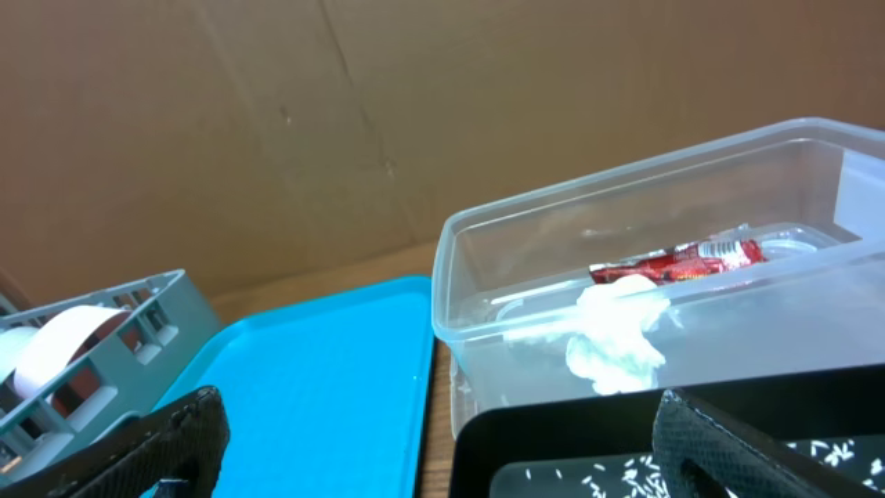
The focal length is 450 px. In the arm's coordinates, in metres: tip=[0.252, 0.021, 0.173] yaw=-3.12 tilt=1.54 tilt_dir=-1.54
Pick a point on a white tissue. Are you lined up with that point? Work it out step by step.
White tissue: pixel (613, 357)
Going straight down, the gripper lands: below the image
Error right in the image ≈ 0.066 m
Error up in the image ≈ 0.143 m
Image right, in the arm's axes = (cos(yaw), sin(yaw)) = (cos(-3.12), sin(-3.12)) = (-1.000, -0.022)
Image up, in the arm's axes = (-sin(yaw), cos(yaw)) = (0.022, -1.000)
Move = error right · image right + error up · image up = 0.066 · (-1.000, -0.022) + 0.143 · (0.022, -1.000) = (-0.063, -0.144) m
Target = tip + move = (0.252, 0.021) + (-0.063, -0.144) = (0.189, -0.123) m
Distance to move = √((-0.063)² + (-0.144)²) = 0.157 m
Lined up (within 0.02 m)? 0.157 ≥ 0.02, so no
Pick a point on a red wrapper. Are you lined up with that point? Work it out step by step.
Red wrapper: pixel (696, 260)
Going straight down, the gripper lands: below the image
Error right in the image ≈ 0.166 m
Error up in the image ≈ 0.251 m
Image right, in the arm's axes = (cos(yaw), sin(yaw)) = (cos(-3.12), sin(-3.12)) = (-1.000, -0.022)
Image up, in the arm's axes = (-sin(yaw), cos(yaw)) = (0.022, -1.000)
Move = error right · image right + error up · image up = 0.166 · (-1.000, -0.022) + 0.251 · (0.022, -1.000) = (-0.160, -0.255) m
Target = tip + move = (0.252, 0.021) + (-0.160, -0.255) = (0.092, -0.234) m
Distance to move = √((-0.160)² + (-0.255)²) = 0.301 m
Lined up (within 0.02 m)? 0.301 ≥ 0.02, so no
